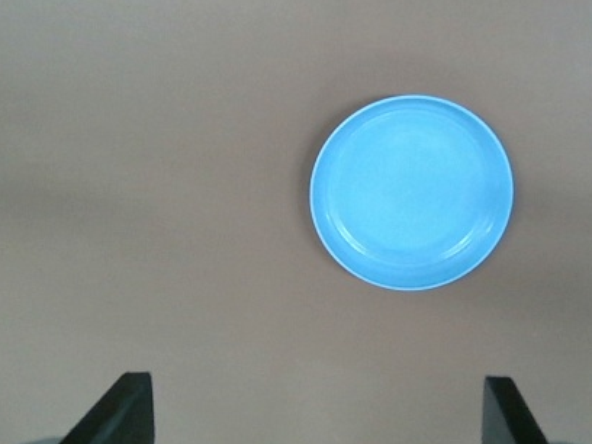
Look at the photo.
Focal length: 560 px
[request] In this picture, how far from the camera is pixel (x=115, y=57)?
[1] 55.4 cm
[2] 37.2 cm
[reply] 1
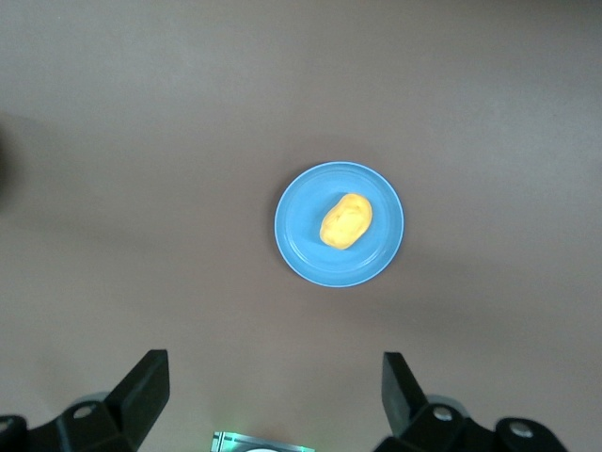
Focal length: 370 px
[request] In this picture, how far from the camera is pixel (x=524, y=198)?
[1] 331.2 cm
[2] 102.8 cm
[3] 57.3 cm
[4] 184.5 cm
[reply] 3
